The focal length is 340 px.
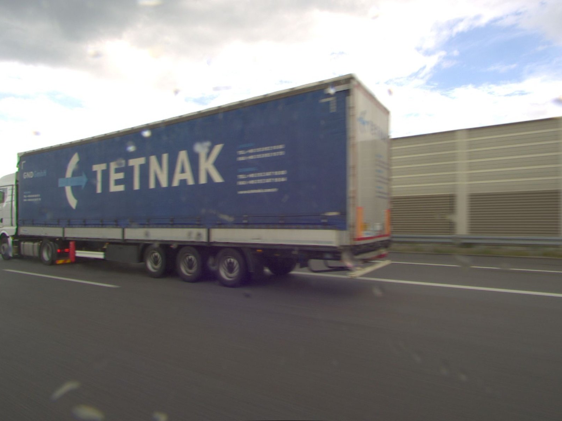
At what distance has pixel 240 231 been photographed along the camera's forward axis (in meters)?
7.56

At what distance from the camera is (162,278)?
30.0ft

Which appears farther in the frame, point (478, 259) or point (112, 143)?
point (478, 259)

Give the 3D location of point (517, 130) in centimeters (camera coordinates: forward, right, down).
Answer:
(1555, 1071, -349)

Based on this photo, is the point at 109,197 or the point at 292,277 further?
the point at 109,197

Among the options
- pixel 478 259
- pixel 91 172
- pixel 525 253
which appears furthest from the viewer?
pixel 525 253

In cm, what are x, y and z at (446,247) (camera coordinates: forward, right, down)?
(1646, 796, 170)

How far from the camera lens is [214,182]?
8.03 m

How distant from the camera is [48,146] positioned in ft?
40.4

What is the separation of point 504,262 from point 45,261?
16.9 m

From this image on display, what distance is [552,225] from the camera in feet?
48.3

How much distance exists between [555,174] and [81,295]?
709 inches

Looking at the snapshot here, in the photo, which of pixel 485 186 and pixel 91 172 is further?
pixel 485 186

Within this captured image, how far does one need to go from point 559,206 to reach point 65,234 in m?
19.3

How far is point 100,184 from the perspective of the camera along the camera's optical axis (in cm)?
1056

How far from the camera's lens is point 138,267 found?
11323 millimetres

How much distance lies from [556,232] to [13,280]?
19.6 meters

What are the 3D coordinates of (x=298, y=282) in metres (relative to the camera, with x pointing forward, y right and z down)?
(8.44, 0.42, 1.70)

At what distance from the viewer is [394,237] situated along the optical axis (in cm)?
595

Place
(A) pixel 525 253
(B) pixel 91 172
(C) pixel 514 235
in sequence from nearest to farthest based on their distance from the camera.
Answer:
1. (B) pixel 91 172
2. (A) pixel 525 253
3. (C) pixel 514 235

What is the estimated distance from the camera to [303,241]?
21.9 ft

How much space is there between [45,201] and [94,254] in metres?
3.44

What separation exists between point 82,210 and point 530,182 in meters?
18.0
